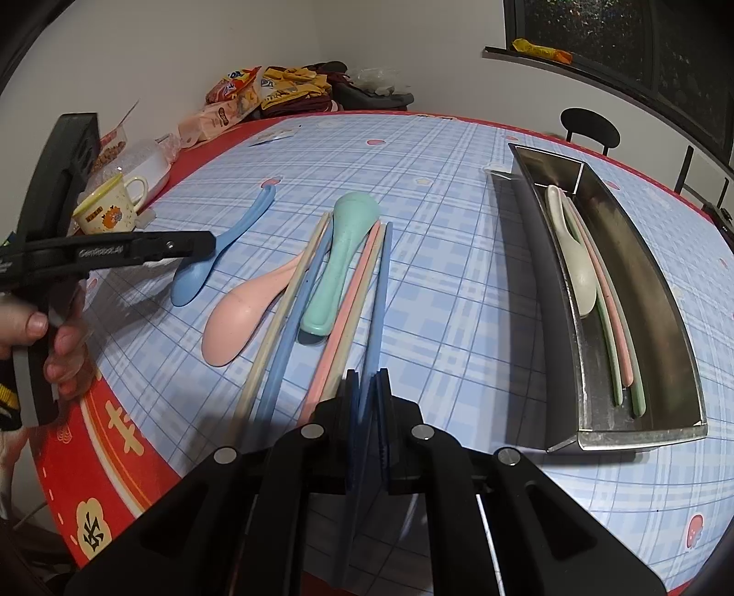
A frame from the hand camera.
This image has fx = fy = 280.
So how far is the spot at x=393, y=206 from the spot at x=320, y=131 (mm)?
313 millimetres.
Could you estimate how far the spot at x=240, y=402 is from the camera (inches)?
5.1 inches.
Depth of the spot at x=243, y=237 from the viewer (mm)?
230 millimetres.
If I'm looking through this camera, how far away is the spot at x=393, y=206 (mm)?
234 millimetres.
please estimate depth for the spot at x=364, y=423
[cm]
11.6 centimetres.
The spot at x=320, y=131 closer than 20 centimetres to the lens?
No.
